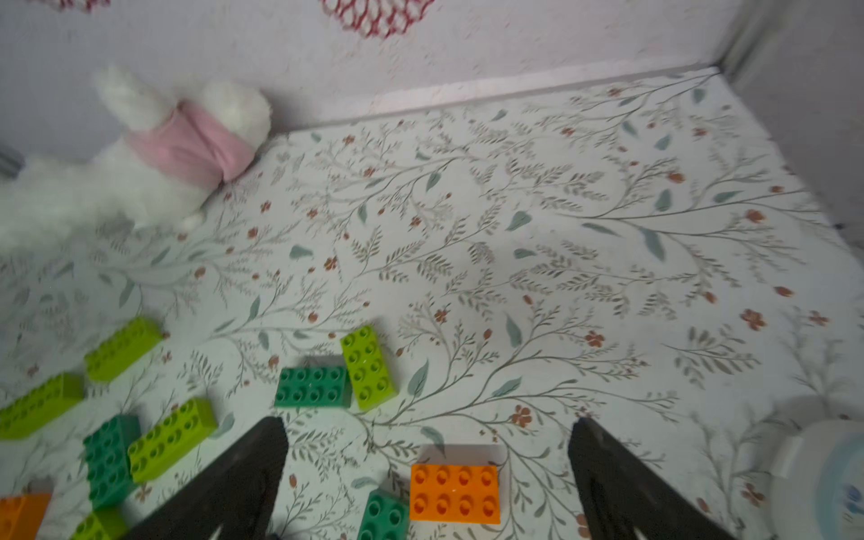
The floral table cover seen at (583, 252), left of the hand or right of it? Right
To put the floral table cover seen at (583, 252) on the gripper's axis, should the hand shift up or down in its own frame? Down
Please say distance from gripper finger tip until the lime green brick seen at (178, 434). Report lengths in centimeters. 30 centimeters
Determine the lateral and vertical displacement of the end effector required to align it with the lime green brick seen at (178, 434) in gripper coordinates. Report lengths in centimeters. Left: 23 centimeters and down: 16 centimeters
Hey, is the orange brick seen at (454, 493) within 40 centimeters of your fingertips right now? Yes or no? Yes
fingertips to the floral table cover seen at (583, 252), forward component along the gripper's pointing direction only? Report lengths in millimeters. 225 millimeters
